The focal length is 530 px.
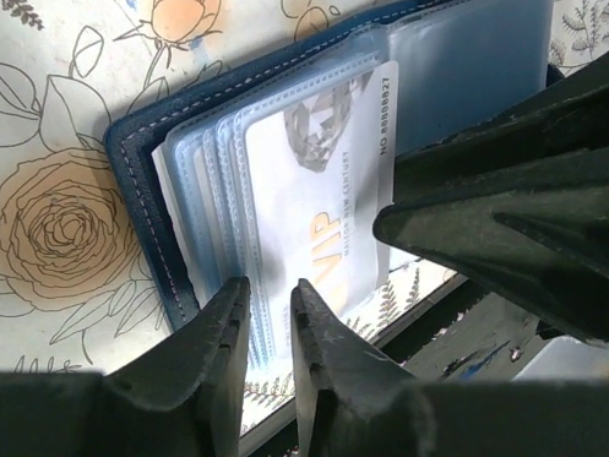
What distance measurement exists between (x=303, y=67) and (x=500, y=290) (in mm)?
90

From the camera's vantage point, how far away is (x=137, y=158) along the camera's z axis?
0.384ft

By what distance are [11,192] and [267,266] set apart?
0.069 metres

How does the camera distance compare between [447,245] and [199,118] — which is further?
[447,245]

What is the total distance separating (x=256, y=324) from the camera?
0.157 meters

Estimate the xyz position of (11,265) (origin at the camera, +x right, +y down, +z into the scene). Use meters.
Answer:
(-0.065, 0.008, 0.112)

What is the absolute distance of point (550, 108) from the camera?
155mm

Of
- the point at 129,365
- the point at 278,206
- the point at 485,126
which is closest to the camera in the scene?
the point at 129,365

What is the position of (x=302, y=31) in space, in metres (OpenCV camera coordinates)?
(-0.001, -0.053, 0.140)

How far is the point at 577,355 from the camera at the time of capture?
51.4cm

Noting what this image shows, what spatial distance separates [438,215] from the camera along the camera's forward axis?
152mm

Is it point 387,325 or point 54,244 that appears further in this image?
point 387,325

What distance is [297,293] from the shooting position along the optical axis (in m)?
0.133

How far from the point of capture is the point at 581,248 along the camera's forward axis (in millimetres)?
150

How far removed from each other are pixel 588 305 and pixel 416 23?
9.9cm

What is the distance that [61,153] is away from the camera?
11.0 centimetres

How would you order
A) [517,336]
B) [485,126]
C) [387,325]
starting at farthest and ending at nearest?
[517,336] → [387,325] → [485,126]

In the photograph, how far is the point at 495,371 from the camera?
1.177ft

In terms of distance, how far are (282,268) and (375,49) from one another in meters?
0.066

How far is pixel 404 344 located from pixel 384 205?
4.69 inches

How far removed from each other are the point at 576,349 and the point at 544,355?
0.088 metres

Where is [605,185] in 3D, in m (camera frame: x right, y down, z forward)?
(0.074, -0.011, 0.134)

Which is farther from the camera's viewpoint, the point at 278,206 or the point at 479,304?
the point at 479,304
